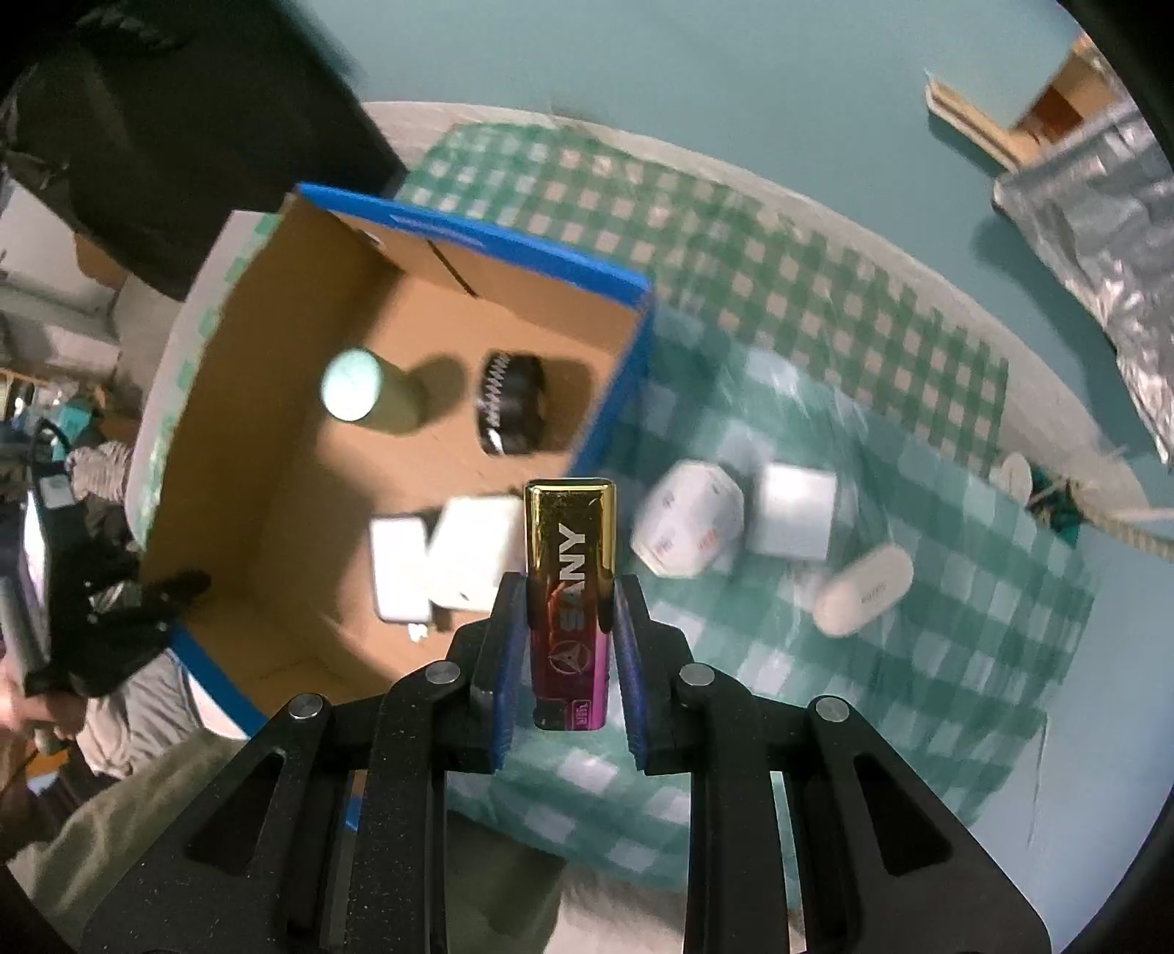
With the open cardboard box located at (293, 439) as reference, answer right or left: where is the white oval case located at (863, 591) in the image?
Answer: right
Compared with the white octagonal case located at (686, 525), is the white oval case located at (863, 591) further right or left in the photo?
Answer: right
Estimate the width of the white octagonal case located at (686, 525): is it below 3 centimeters?
Answer: No
in this photo, which way does the white square charger located at (795, 514) have to slide to end up at the open cardboard box located at (293, 439): right or left?
Answer: left
